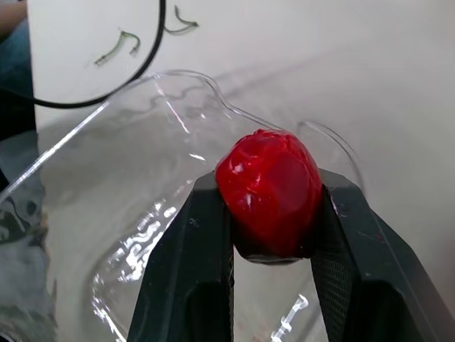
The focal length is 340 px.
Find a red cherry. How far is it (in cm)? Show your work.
Pixel: (269, 184)
Opposite edges: (239, 140), (306, 232)
Apparent size = sqrt((306 - 239)^2 + (232 - 140)^2) = 114 px
Actual size ≈ 2.5 cm
Depth = focal length * actual size / apparent size = 340 * 2.5 / 114 = 7.5 cm
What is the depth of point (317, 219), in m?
0.074
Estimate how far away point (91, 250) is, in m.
0.232
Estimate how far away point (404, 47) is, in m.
0.266
